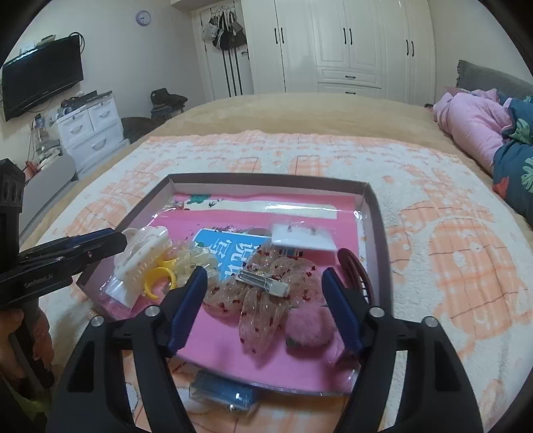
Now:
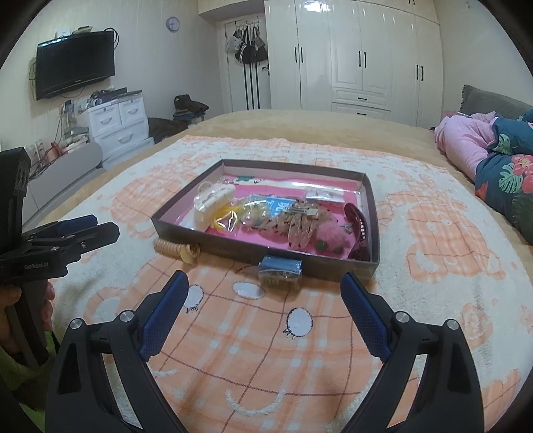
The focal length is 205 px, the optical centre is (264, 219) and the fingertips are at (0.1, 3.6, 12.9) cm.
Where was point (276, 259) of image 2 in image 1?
[216, 380]
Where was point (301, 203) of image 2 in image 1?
[264, 257]
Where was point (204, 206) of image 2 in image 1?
[124, 270]
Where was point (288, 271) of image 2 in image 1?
[233, 404]
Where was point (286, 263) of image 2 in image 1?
[230, 390]
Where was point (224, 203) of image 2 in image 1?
[156, 256]
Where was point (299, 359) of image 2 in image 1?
out of view
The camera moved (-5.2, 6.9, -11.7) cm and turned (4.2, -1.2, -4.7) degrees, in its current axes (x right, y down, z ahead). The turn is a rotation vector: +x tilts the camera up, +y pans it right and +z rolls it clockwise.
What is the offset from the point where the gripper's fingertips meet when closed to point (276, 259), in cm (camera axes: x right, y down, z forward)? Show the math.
Match in image 1: (216, 380)
Lens distortion: too large to triangulate
Estimated depth ≈ 20.8 cm
Right of the camera ≈ 1.3 cm
Down from the camera ≈ 4.2 cm
Offset = (right, down, depth) - fingertips = (1.3, 4.2, 20.8) - (0.1, 3.6, 12.9) = (1.2, 0.6, 7.9) cm
If I closed now, would that point be between the fingertips? no
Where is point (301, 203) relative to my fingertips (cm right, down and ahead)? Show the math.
Match in image 1: (264, 257)
Lens distortion: small
With the camera's turn undone = (264, 257) rotated by (-4.2, 1.2, 4.7) degrees = (265, 273)
Parallax in y = 273 - 203 = 70 px
Pixels from centre = 273 - 219 = 54 px
Depth = (focal length * move down - pixels from centre * move ahead) / parallax = (205 * 6.9 - 54 * (-11.7)) / 70 = (1414.5 - (-631.8)) / 70 = 2046.3 / 70 = 29.2 cm
Right of the camera = (x - centre x) * depth / focal length = (301 - 264) * 29.2 / 205 = 5.3 cm
Down from the camera = (y - centre y) * depth / focal length = (203 - 219) * 29.2 / 205 = -2.3 cm
Offset = (right, down, depth) - fingertips = (5.3, -2.3, 29.2) - (0.1, 3.6, 12.9) = (5.2, -5.9, 16.3) cm
If I closed now, would that point be between the fingertips? no
